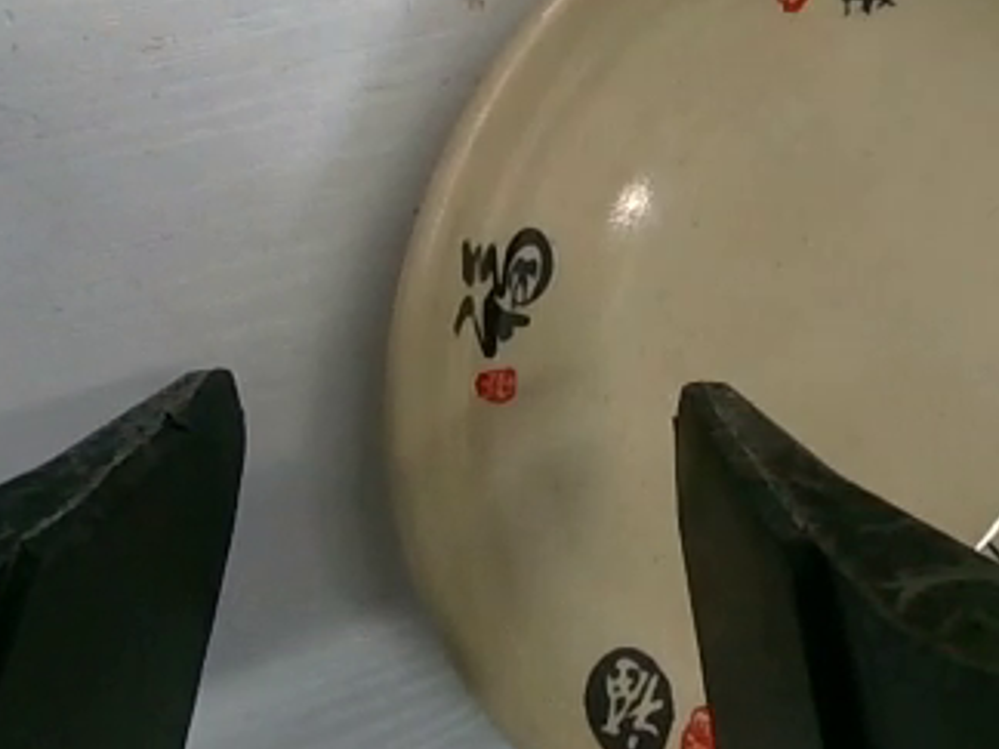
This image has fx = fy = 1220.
Lining my fingers up with the cream round plate at (871, 143) takes a sideways move of 64 millimetres right.
In the pointing direction, the distance still to close between the jaws and the cream round plate at (871, 143) is 53 millimetres.
